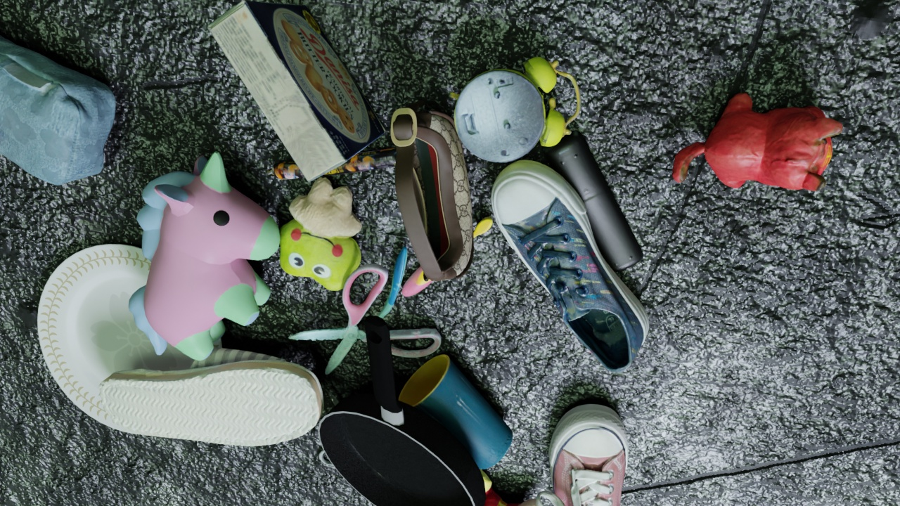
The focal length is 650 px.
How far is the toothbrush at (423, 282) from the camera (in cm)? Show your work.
Edges: (402, 295), (491, 217)
Physical size parallel to the image plane ≈ 12.6 cm
Apparent size = √((491 − 402)² + (295 − 217)²) = 118 px
Distance from the camera = focal length × physical size ÷ apparent size = 650 × 12.6 ÷ 118 = 69.4 cm
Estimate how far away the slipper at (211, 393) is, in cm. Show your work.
Edges: (100, 386), (323, 406)
Physical size parallel to the image plane ≈ 25.7 cm
Apparent size = √((323 − 100)² + (406 − 386)²) = 224 px
Distance from the camera = focal length × physical size ÷ apparent size = 650 × 25.7 ÷ 224 = 74.6 cm
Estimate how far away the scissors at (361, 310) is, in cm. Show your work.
Edges: (376, 265), (301, 340)
Physical size parallel to the image plane ≈ 11.8 cm
Apparent size = √((376 − 301)² + (340 − 265)²) = 106 px
Distance from the camera = focal length × physical size ÷ apparent size = 650 × 11.8 ÷ 106 = 72.4 cm
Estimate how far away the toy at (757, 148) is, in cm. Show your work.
Edges: (675, 155), (825, 169)
Physical size parallel to the image plane ≈ 13.0 cm
Apparent size = √((825 − 675)² + (169 − 155)²) = 151 px
Distance from the camera = focal length × physical size ÷ apparent size = 650 × 13.0 ÷ 151 = 56.0 cm
